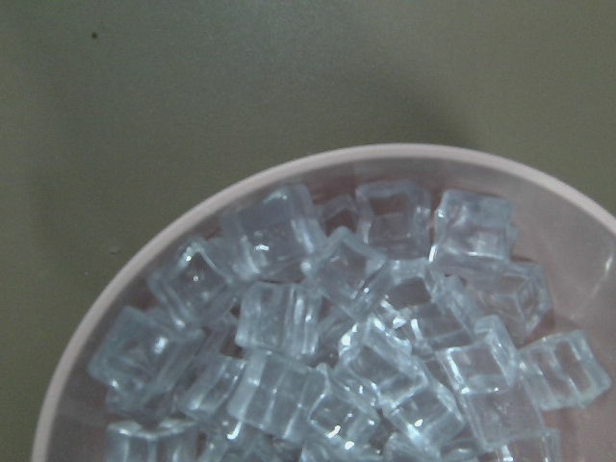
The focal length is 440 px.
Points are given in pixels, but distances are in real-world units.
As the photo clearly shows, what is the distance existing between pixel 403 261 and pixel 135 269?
0.09 metres

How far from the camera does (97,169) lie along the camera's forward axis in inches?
7.95

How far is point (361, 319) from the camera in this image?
0.514 feet

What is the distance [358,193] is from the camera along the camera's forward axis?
14.9 centimetres

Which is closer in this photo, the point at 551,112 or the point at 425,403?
the point at 425,403

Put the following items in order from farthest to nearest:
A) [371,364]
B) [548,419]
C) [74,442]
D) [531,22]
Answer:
[531,22]
[548,419]
[371,364]
[74,442]

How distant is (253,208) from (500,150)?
0.15 m

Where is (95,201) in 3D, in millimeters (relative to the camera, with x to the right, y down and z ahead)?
(-98, -13, 204)

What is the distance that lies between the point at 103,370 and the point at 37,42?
0.499 ft

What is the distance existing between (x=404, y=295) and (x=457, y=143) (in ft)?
0.31

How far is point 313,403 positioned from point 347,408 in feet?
0.04

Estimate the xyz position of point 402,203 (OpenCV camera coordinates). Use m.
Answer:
(0.031, -0.009, 0.148)

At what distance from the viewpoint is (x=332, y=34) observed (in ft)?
0.67

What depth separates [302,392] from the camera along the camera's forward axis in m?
0.16

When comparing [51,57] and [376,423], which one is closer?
[376,423]

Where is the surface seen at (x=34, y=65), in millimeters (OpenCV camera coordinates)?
(-120, -72, 194)

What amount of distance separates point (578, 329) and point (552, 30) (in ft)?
0.47

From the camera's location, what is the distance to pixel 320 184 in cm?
13.0

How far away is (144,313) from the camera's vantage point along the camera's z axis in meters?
0.13

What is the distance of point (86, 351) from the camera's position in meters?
0.12

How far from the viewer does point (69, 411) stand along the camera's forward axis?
12.1cm

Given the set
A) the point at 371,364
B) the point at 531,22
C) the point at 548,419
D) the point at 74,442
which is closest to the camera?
the point at 74,442

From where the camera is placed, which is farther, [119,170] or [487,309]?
[119,170]
